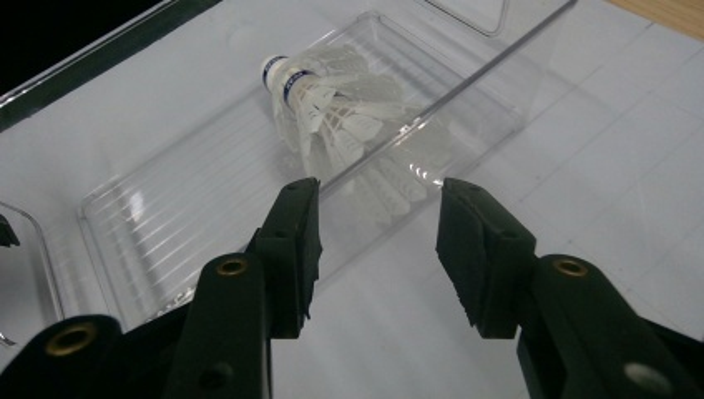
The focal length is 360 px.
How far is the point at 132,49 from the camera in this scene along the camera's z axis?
0.315 metres

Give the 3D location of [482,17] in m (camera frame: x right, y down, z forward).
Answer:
(0.093, -0.129, 0.255)

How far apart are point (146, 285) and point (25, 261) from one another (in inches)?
3.91

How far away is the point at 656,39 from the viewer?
0.723ft

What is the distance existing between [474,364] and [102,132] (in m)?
0.296

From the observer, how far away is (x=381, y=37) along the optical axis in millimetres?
264

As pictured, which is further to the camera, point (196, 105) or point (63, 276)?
point (196, 105)

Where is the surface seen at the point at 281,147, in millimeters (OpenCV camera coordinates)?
(-45, -33, 232)

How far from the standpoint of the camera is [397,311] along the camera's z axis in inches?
6.84

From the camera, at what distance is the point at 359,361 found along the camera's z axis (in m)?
0.166

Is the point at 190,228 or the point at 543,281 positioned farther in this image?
the point at 190,228

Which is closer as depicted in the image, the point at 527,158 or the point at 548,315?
the point at 548,315

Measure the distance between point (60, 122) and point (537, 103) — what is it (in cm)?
35.0

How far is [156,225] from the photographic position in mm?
221

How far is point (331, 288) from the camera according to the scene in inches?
7.27

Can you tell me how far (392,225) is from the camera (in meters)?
0.194

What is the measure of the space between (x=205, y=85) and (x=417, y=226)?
0.648ft
